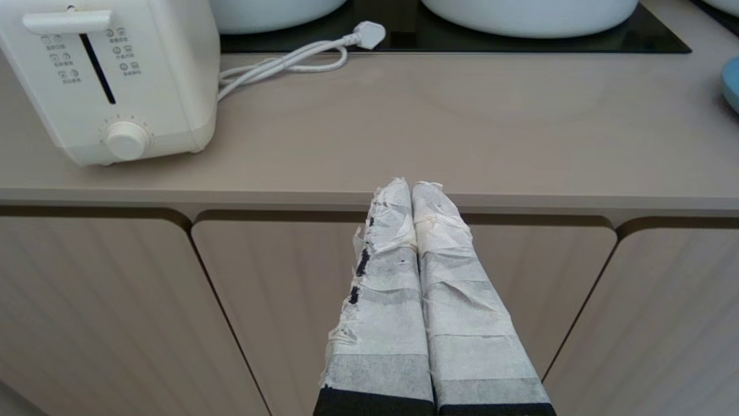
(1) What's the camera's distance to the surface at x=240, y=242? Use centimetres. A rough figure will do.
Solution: 45 centimetres, roughly.
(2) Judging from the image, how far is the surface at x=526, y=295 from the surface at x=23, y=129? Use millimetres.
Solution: Estimated: 568 millimetres.
